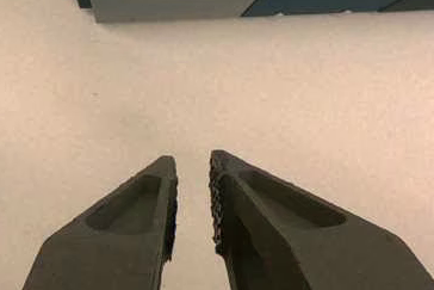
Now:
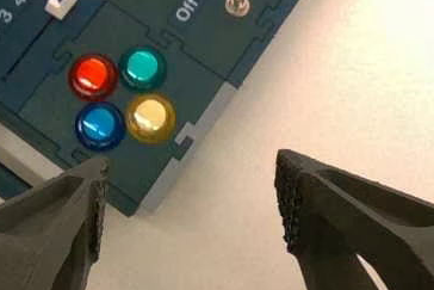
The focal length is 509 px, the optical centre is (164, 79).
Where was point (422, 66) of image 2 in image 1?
out of view
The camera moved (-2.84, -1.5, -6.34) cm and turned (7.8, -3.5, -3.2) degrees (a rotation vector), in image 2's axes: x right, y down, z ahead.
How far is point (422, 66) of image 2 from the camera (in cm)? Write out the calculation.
In image 1: out of view, so can't triangulate
Depth ≈ 43.2 cm
